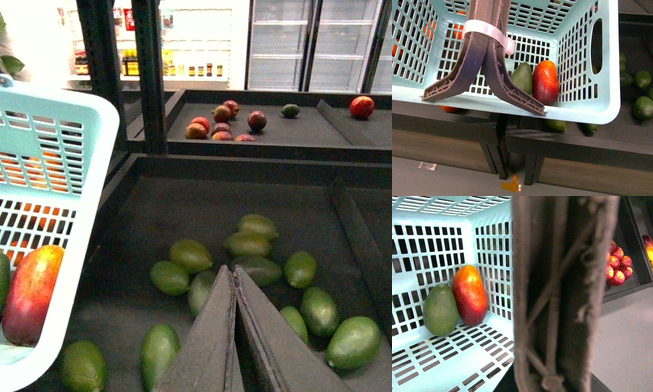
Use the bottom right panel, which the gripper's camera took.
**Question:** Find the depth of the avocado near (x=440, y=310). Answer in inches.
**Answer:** 10.4 inches

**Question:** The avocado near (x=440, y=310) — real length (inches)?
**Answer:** 3.4 inches

